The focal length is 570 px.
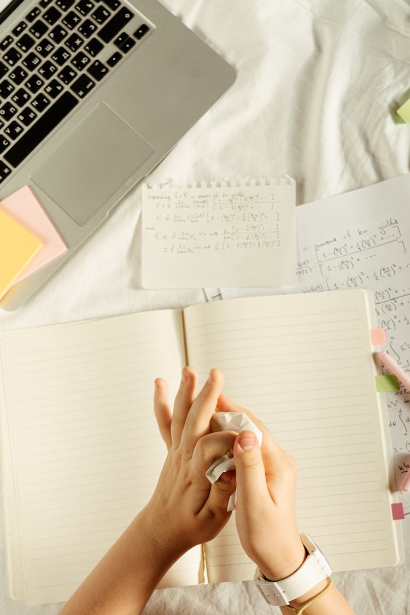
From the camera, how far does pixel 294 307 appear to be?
0.62 m

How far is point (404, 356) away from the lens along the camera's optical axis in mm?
621

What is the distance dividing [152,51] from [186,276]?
254 mm

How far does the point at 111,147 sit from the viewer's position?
25.0 inches

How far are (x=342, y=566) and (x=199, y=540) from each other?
162mm

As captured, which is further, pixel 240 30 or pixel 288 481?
pixel 240 30

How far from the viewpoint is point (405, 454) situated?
1.98ft

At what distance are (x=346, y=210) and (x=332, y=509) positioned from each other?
32 centimetres

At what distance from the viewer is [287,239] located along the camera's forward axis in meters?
0.64

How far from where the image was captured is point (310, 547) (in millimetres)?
492

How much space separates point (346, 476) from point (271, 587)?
161 millimetres

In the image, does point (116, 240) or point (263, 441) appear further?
point (116, 240)

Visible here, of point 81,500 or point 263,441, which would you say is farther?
point 81,500

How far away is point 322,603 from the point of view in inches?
19.0

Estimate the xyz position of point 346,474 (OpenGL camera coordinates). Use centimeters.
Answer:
(15, -17, -60)

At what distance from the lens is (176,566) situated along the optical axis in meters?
0.59

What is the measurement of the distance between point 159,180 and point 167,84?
105mm

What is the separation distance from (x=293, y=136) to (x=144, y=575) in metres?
0.49

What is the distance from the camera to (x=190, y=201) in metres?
0.66

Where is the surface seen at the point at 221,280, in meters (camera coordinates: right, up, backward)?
(0.02, 0.03, -0.64)

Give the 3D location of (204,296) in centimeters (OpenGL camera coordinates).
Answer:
(0, 1, -64)
